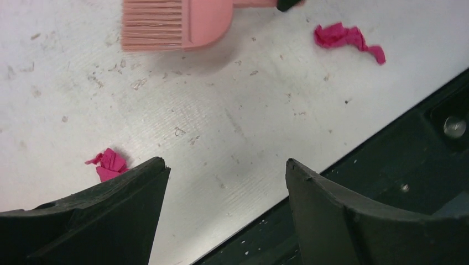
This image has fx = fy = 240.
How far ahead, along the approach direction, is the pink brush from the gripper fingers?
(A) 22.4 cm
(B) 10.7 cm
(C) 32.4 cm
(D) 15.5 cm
(D)
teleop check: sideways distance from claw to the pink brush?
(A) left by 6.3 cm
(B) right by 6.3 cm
(A)
